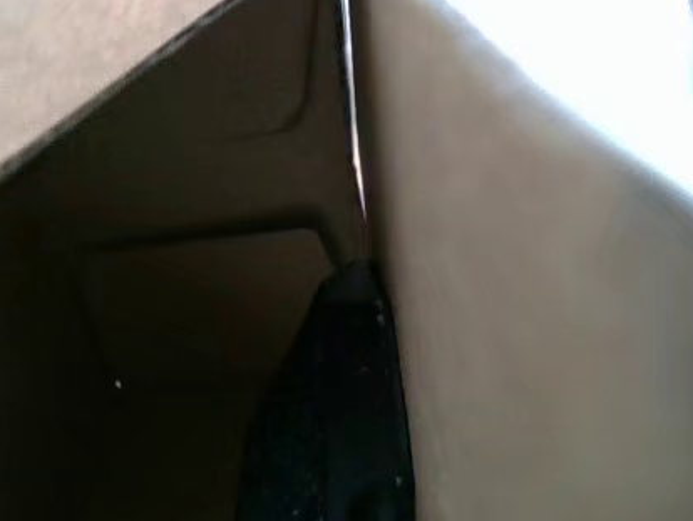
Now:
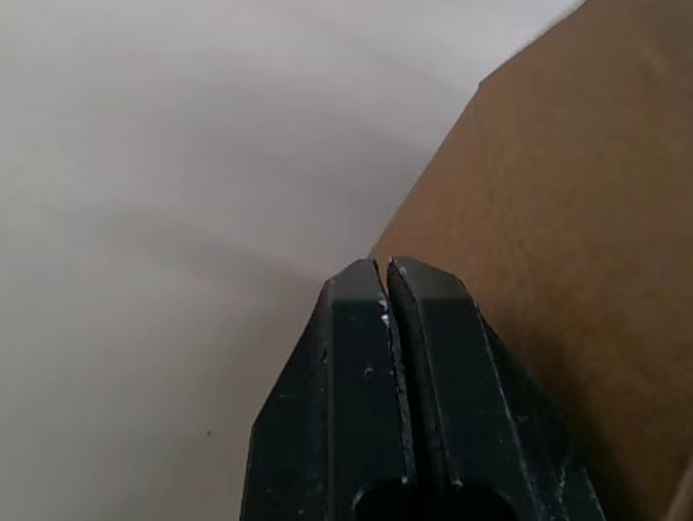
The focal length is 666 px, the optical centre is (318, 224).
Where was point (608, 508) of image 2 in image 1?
on the gripper
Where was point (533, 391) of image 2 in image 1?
on the gripper
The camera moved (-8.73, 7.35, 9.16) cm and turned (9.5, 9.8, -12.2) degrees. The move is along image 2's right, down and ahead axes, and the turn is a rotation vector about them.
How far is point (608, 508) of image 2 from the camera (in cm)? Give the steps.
In image 1: it moves with the camera, so can't triangulate
Estimated depth: about 6.9 cm
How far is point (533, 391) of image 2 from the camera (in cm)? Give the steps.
In image 1: it moves with the camera, so can't triangulate
Estimated depth: about 6.6 cm
